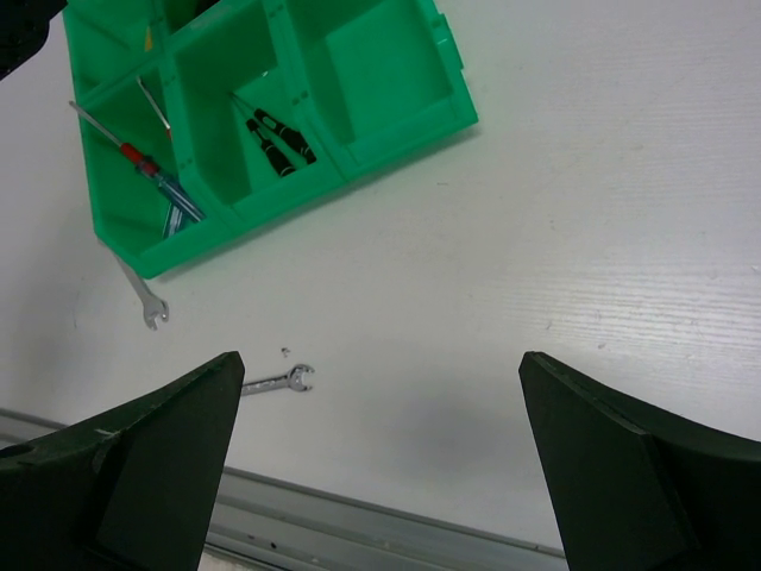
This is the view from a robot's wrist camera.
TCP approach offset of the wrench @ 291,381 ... 14 cm.
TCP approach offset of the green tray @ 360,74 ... 36 cm.
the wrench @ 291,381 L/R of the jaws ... Left.
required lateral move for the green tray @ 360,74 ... Left.
